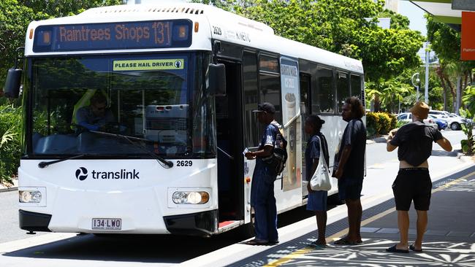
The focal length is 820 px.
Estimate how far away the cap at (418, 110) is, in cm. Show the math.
Edge pixels: (412, 106), (427, 116)
Actual size ≈ 21.0 cm
Apparent size = √((427 - 412)² + (116 - 106)²) = 18 px
Distance = focal length · actual size / apparent size = 820 · 21.0 / 18 = 956.7 cm
